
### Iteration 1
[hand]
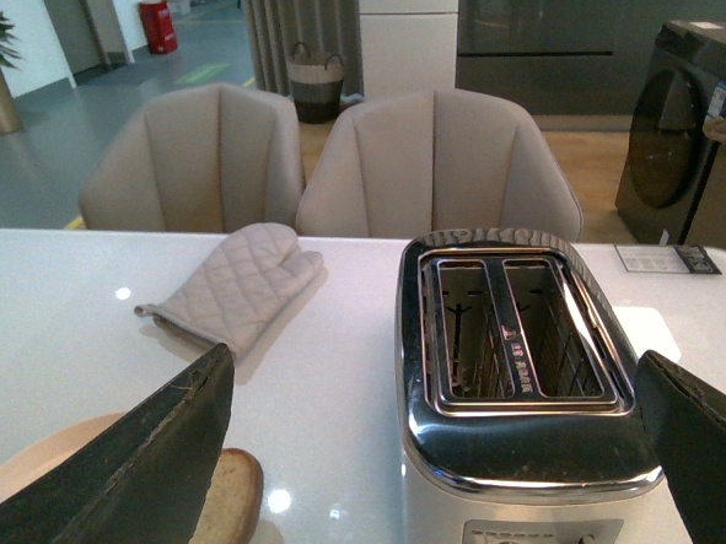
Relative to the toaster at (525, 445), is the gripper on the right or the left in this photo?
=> Left.

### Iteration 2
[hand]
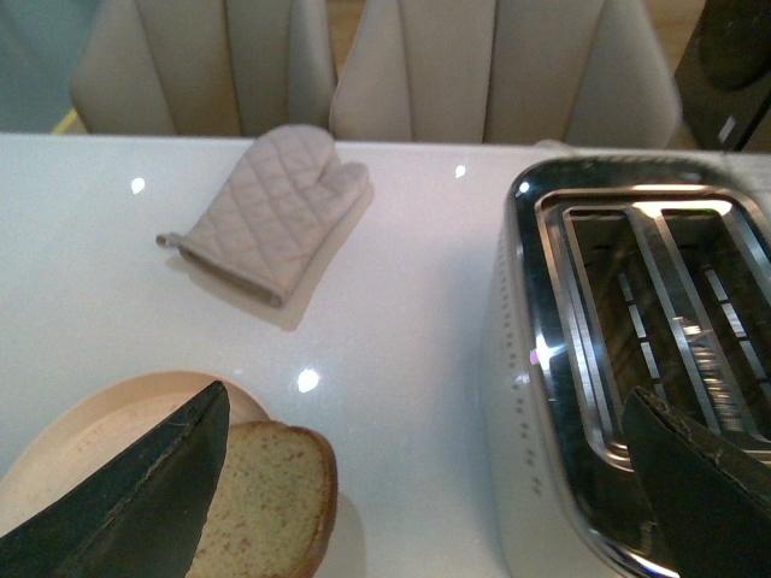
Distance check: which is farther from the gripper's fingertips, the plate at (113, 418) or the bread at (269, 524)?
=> The plate.

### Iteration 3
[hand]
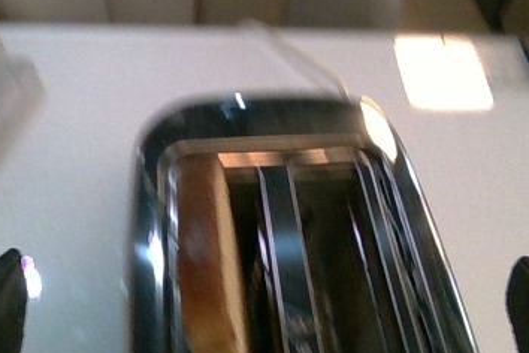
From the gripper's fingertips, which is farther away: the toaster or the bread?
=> The toaster.
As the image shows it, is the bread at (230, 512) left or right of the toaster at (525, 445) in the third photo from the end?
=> Left.
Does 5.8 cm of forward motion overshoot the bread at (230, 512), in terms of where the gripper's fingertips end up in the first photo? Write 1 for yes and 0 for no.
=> 0
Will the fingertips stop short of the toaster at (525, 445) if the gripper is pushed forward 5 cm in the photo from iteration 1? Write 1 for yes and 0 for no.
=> 1
